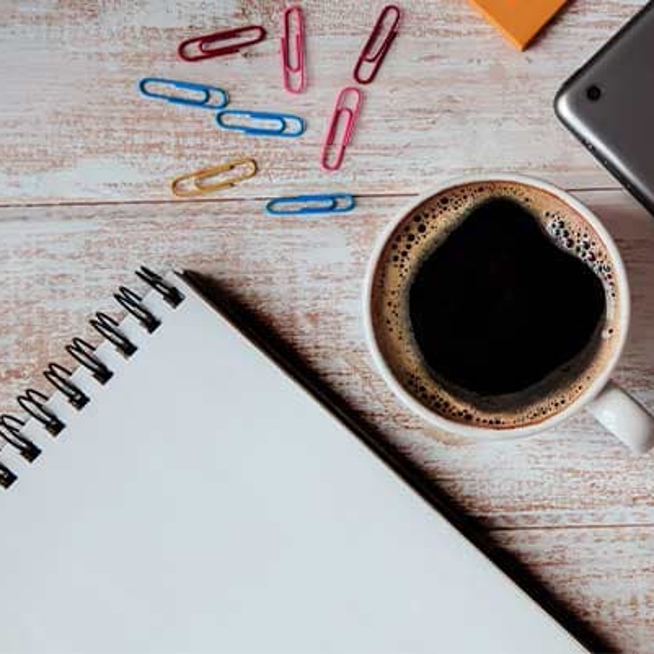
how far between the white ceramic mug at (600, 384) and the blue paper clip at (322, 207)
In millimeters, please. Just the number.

129

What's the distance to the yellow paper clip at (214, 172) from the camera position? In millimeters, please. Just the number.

609

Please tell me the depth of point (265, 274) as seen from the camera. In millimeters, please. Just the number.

609

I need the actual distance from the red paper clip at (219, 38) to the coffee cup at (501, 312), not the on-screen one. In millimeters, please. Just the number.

148

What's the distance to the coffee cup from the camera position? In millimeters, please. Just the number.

581

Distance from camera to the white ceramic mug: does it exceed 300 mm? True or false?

true

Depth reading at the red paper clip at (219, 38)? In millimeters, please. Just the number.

607

